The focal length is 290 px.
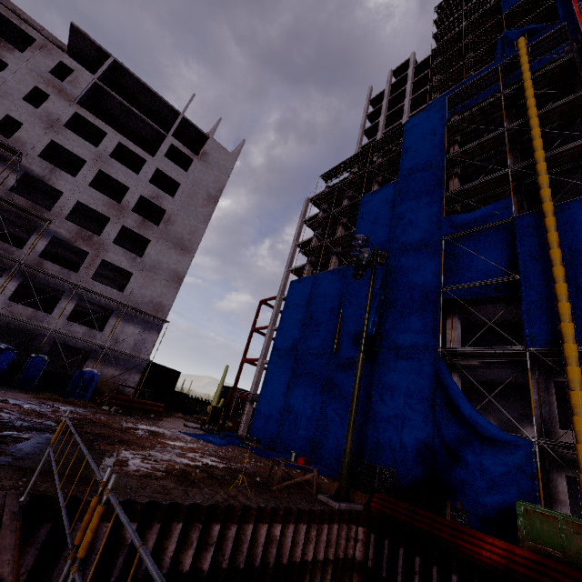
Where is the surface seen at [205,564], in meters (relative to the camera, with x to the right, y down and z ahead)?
(-1.94, 6.24, 6.65)

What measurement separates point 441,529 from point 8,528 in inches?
398

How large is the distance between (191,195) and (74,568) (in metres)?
36.2

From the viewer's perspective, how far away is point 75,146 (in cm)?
2719

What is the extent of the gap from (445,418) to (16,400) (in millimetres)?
21950

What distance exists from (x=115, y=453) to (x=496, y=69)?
117ft

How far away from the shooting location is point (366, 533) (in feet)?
32.2

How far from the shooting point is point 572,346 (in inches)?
479

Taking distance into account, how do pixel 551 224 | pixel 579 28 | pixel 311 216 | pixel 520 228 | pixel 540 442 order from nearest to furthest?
pixel 540 442
pixel 551 224
pixel 520 228
pixel 579 28
pixel 311 216

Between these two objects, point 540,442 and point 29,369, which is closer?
point 540,442

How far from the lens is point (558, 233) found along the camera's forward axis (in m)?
15.0

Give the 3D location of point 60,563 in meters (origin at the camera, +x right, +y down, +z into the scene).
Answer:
(-4.04, 4.78, 5.11)

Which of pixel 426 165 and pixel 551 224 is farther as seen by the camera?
pixel 426 165

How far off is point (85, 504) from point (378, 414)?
15702 millimetres

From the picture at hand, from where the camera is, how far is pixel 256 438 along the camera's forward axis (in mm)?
9297

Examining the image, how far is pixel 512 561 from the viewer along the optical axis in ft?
23.8

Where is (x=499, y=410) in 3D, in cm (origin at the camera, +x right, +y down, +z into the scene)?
(1312, 752, 1830)

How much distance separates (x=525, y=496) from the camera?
38.3ft

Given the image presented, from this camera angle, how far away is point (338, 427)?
759 inches

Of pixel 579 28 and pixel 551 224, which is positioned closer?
pixel 551 224

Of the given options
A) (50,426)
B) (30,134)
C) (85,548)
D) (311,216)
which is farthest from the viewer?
(311,216)

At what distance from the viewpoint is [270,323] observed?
112ft

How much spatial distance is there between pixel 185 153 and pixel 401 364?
33.0 meters
